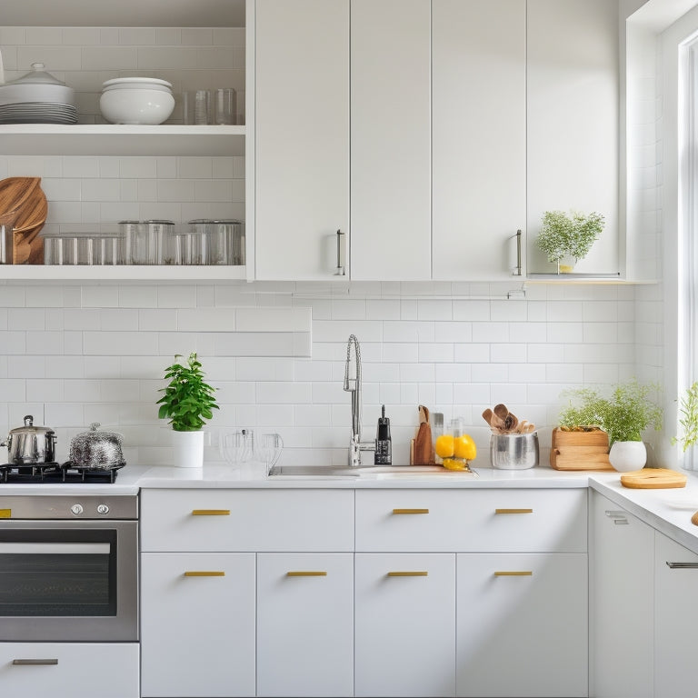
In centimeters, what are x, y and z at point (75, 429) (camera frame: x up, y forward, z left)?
(-33, 340, 113)

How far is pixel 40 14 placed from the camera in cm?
328

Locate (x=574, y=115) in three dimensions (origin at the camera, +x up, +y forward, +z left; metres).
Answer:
(0.88, 3.09, -0.85)

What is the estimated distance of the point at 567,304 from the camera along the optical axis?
11.3 ft

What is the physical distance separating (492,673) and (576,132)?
79.4 inches

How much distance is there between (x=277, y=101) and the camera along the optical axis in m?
3.04

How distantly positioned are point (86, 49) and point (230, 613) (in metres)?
2.33

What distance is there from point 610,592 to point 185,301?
1967 millimetres

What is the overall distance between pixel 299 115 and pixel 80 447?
1450mm

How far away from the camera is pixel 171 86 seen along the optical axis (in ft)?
10.5

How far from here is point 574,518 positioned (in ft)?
9.67

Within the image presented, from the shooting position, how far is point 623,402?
10.9 ft

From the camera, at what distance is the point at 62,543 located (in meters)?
2.87

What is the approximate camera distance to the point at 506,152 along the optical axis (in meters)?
3.07

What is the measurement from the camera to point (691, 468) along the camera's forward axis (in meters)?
3.04

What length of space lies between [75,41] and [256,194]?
3.66ft

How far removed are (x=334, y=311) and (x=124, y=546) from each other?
125 cm

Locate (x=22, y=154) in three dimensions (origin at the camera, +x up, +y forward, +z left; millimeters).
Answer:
(802, 3371, 1344)
